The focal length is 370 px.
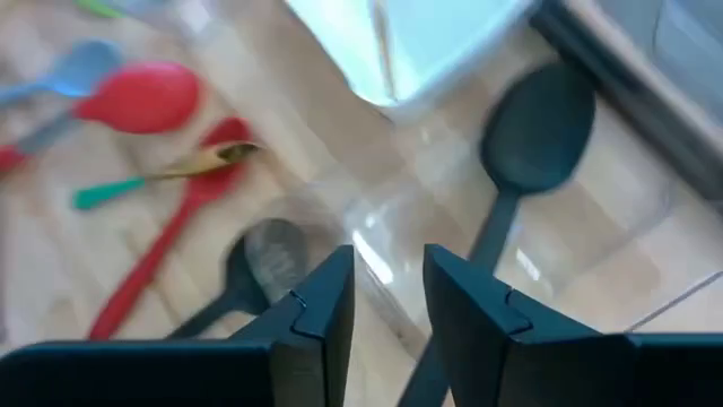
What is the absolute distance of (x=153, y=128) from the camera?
336 millimetres

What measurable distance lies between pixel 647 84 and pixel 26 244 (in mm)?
586

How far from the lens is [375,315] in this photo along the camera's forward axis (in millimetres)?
301

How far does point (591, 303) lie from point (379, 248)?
161mm

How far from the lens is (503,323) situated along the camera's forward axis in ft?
0.21

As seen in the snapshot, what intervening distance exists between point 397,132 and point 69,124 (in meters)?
0.35

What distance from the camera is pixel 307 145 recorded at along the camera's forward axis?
1.056ft

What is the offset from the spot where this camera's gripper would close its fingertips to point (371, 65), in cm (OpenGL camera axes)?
(-0.3, 11.2, -14.3)

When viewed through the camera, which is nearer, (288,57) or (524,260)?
(524,260)

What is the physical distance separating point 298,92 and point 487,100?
0.16m

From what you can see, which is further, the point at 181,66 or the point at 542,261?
the point at 181,66

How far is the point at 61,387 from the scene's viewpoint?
0.116ft

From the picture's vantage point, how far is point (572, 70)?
261 millimetres

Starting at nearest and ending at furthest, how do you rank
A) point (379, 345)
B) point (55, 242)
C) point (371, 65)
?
point (371, 65) → point (379, 345) → point (55, 242)

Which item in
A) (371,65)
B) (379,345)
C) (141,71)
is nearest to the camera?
(371,65)

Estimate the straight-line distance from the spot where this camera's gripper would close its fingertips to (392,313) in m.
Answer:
0.20

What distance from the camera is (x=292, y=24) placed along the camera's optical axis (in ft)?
1.08

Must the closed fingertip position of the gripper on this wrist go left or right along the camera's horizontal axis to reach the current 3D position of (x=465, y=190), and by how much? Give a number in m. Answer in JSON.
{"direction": "right", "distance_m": 0.073}

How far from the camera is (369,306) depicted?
0.994ft

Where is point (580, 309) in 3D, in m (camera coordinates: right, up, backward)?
(0.161, -0.079, -0.266)

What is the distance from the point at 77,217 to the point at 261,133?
22.3 centimetres

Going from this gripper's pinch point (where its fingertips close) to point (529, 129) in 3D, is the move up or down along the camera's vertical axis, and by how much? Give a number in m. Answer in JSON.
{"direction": "up", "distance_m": 0.070}

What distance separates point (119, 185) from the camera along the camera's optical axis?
0.36 meters

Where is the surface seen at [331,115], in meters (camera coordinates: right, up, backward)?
(-0.024, 0.073, -0.318)

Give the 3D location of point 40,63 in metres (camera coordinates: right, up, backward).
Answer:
(-0.350, 0.150, -0.400)

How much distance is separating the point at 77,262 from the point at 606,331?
0.48 metres

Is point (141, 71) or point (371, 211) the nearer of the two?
point (371, 211)
